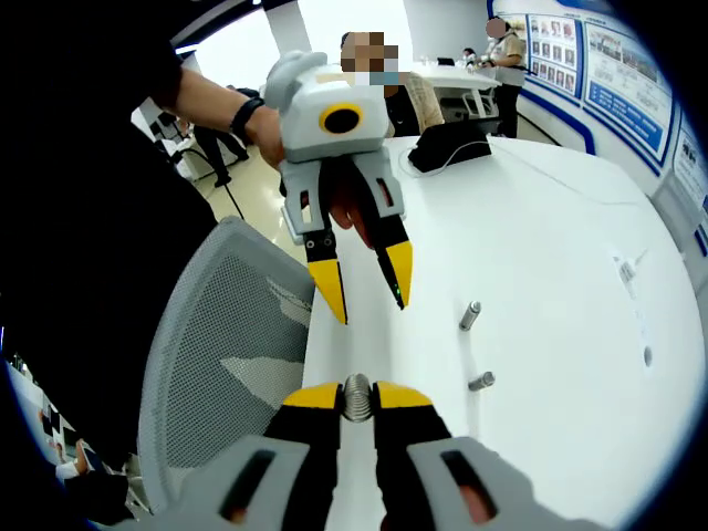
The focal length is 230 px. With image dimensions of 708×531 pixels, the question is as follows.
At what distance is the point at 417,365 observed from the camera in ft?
0.834

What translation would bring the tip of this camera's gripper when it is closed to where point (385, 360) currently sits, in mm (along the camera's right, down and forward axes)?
(29, 42, 141)

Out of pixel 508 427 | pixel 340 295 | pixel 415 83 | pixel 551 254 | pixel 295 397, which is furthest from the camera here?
pixel 415 83

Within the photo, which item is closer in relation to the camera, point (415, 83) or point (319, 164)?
point (319, 164)

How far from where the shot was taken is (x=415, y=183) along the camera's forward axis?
1.472 feet

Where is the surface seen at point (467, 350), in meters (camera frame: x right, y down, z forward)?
(0.132, 0.092, 0.250)

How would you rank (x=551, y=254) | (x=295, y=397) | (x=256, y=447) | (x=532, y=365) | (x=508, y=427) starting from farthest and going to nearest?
(x=551, y=254) → (x=532, y=365) → (x=508, y=427) → (x=295, y=397) → (x=256, y=447)

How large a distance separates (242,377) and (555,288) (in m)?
0.460

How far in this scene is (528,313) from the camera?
254 mm

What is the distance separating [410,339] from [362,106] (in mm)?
250

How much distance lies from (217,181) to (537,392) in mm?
3400

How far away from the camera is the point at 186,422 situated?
16.4 centimetres

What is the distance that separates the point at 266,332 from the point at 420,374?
0.207 metres

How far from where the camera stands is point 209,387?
0.682 ft

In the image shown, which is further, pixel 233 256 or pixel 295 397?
pixel 233 256

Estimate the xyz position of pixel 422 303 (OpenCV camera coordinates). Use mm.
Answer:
(84, 39, 298)

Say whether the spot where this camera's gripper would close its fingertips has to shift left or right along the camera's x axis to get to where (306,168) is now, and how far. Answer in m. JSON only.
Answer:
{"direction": "left", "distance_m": 0.043}

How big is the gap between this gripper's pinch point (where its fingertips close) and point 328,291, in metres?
0.065

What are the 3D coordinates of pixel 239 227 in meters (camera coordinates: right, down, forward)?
(-0.150, -0.059, 0.263)

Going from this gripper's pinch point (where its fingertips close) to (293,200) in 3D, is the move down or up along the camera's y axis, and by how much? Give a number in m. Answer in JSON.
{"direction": "up", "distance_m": 0.115}

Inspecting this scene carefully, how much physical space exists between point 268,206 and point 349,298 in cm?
191.0

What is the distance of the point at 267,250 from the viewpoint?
0.975 feet

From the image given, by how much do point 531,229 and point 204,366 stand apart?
535mm

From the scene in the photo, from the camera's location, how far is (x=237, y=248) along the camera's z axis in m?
0.269

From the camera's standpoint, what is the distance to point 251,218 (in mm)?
1878

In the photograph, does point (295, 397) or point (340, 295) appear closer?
point (295, 397)

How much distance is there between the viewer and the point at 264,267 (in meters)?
0.304
